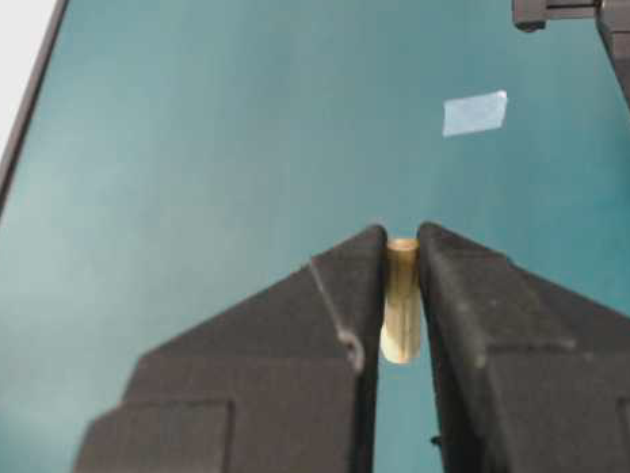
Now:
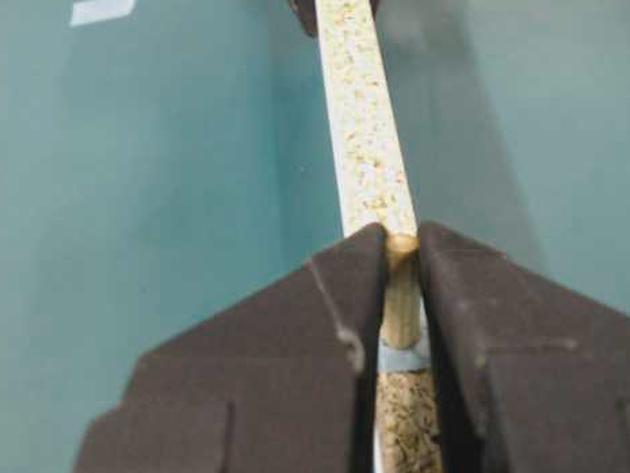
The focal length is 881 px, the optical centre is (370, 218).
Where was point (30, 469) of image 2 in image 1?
out of view
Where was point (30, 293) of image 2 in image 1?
out of view
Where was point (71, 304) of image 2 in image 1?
out of view
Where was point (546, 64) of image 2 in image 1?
out of view
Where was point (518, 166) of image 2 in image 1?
out of view
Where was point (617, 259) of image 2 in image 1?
out of view
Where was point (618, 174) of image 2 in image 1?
out of view
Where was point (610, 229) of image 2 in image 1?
out of view
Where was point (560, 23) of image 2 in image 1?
out of view
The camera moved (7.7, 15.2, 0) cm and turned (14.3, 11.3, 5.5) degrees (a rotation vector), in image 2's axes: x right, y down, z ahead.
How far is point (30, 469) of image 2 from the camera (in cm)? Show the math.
In image 1: out of view, so can't triangulate
Depth by eye ≈ 20.6 cm
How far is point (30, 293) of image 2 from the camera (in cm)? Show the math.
In image 1: out of view, so can't triangulate
Depth by eye ≈ 23.7 cm
